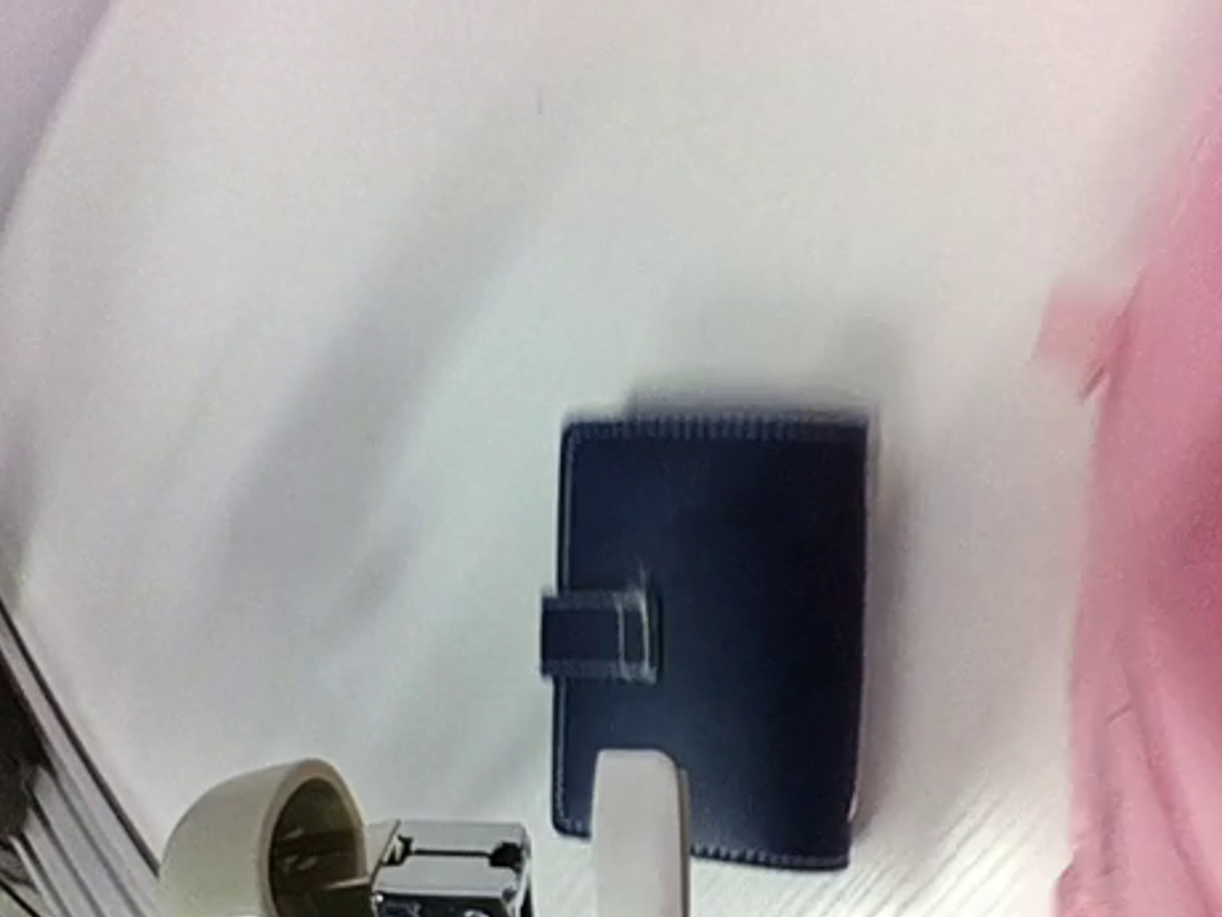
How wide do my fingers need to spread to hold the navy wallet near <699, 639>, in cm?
7.6
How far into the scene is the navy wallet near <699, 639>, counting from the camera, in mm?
208
